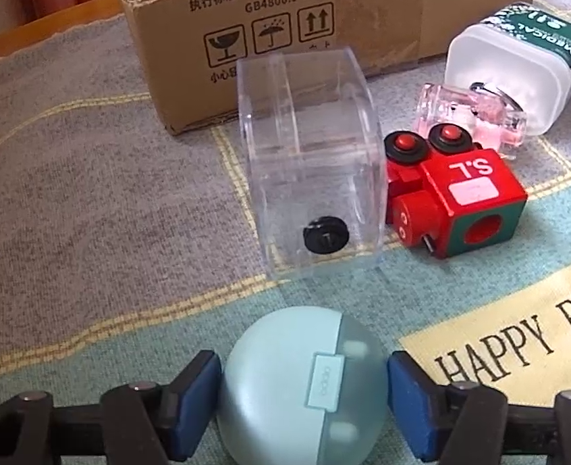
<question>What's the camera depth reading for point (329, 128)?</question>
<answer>14.4 cm</answer>
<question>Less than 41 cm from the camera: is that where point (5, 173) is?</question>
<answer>yes</answer>
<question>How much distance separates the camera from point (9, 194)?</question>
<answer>23.1 cm</answer>
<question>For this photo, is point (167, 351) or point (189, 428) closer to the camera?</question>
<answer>point (189, 428)</answer>
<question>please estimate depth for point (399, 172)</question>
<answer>19.0 cm</answer>
